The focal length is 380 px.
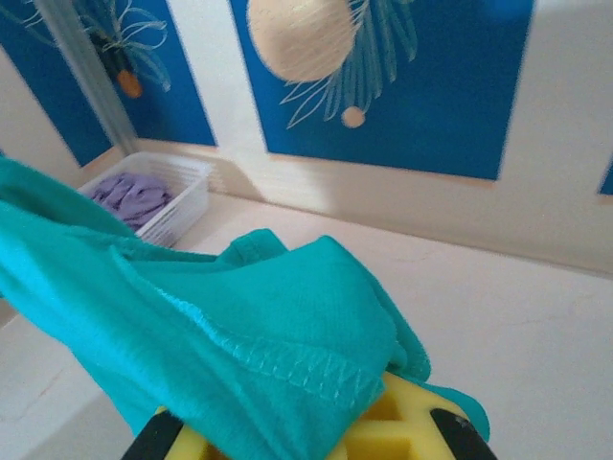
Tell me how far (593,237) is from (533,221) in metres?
0.08

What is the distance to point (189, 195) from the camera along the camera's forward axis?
749 millimetres

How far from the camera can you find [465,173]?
580 mm

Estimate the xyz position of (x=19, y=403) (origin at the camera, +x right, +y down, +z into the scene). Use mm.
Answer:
(-426, 260, 557)

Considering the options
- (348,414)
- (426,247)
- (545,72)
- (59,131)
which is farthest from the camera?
(59,131)

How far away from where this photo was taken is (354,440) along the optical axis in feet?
0.19

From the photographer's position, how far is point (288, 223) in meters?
0.77

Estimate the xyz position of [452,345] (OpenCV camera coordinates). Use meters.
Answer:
(0.204, 0.159, 0.517)

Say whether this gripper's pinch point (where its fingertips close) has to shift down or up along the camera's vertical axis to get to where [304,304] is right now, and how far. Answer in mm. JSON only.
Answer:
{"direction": "up", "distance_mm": 18}

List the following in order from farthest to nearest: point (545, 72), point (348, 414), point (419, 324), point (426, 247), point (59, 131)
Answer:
point (59, 131), point (426, 247), point (419, 324), point (545, 72), point (348, 414)

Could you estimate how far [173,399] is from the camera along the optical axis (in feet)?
0.21

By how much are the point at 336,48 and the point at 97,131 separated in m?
0.60

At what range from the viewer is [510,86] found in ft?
1.55

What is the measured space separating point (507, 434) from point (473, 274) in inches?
9.49

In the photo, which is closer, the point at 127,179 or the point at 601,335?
the point at 601,335

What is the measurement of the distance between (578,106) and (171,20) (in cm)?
62.6

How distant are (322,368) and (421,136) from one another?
1.838 feet

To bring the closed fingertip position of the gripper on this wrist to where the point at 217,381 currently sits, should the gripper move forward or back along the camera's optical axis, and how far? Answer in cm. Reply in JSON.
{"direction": "back", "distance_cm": 2.6}

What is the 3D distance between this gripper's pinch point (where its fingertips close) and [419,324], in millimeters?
495

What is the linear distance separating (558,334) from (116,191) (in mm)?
802

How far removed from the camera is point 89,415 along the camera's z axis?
0.53 metres

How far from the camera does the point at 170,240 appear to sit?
758mm

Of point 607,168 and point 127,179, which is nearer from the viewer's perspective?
point 607,168

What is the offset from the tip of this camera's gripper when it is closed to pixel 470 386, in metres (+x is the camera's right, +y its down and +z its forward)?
(0.208, 0.164, 0.377)

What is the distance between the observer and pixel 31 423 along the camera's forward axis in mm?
530

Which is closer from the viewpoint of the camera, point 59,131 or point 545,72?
point 545,72

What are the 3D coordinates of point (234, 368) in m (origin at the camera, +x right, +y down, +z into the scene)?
(-0.013, 0.025, 0.069)
